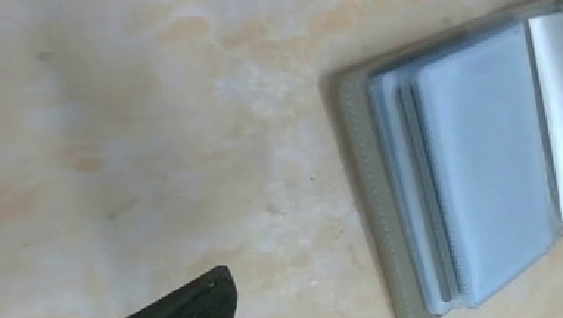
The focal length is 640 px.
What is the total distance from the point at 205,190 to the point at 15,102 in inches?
2.13

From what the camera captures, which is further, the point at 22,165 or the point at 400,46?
the point at 400,46

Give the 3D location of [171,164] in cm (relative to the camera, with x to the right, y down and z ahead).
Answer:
(-3.0, 0.2, 19.7)

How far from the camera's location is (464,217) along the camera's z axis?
221 millimetres

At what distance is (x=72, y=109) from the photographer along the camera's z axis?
0.604ft

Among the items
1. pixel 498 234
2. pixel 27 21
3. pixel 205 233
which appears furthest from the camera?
pixel 498 234

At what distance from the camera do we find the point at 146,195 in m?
0.195

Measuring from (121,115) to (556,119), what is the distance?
16.1cm

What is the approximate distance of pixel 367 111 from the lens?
0.212 m

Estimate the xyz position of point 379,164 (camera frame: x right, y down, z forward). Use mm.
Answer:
(34, 2, 217)

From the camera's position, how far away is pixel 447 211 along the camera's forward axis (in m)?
0.218

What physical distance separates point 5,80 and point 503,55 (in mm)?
153

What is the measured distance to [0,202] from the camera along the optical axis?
0.593 ft

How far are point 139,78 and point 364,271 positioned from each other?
101mm

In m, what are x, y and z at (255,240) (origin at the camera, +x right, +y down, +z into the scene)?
(-0.007, 0.026, 0.210)

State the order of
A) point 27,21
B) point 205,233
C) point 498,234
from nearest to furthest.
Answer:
point 27,21, point 205,233, point 498,234

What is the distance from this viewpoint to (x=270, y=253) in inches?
8.40

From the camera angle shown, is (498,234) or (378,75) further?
(498,234)

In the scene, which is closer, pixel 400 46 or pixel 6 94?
pixel 6 94

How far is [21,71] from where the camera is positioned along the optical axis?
0.585 ft

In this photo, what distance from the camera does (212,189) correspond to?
203 millimetres

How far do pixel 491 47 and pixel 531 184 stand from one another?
0.058m

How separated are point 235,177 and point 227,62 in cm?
3.5
